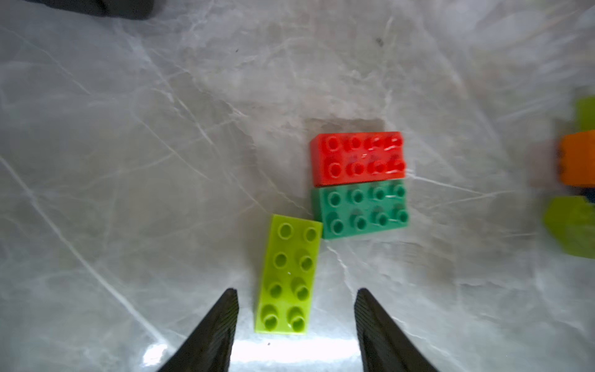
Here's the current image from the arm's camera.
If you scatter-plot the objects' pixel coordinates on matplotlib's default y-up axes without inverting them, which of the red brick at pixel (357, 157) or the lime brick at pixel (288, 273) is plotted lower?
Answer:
The red brick
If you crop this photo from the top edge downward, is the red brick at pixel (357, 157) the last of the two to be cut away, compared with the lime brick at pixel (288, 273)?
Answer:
No
